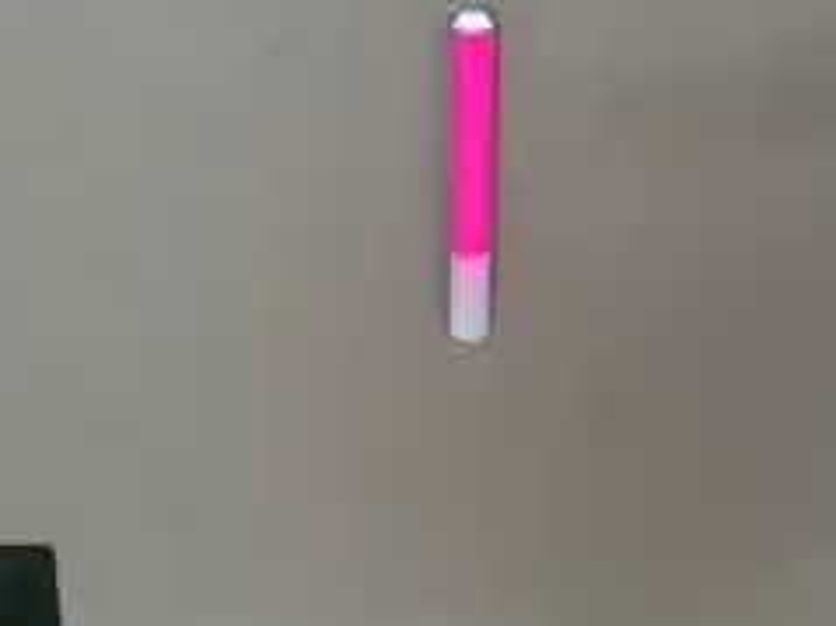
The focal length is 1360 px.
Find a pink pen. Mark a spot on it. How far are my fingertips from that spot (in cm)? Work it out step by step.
Where the fingertips would meet: pixel (466, 571), depth ≈ 15.6 cm
Pink pen: pixel (473, 176), depth ≈ 53.7 cm
Ahead = object depth - fingertip depth = 53.7 - 15.6 = 38.1 cm
Right of the fingertips ≈ -1.7 cm
Down from the fingertips ≈ -3.3 cm
Total distance = sqrt(ahead^2 + right^2 + down^2) = sqrt(38.1^2 + (-1.7)^2 + (-3.3)^2) = 38.3 cm
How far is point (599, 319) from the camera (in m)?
0.562
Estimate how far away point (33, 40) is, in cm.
52.5
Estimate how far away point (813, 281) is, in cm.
56.2
